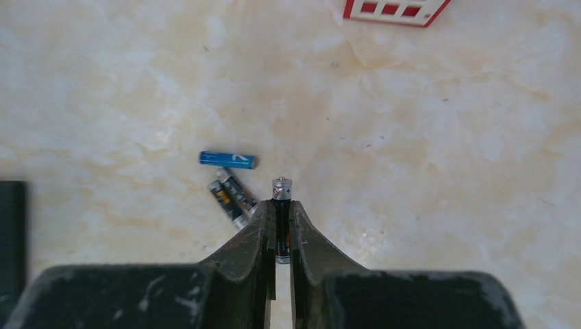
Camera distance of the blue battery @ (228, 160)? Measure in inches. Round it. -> 9 in
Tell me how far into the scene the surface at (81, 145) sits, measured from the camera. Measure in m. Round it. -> 0.24 m
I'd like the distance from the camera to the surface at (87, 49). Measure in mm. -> 238 mm
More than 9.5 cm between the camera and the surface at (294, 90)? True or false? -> true
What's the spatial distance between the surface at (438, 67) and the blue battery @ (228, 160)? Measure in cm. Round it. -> 17 cm
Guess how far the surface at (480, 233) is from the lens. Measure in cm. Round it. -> 22 cm
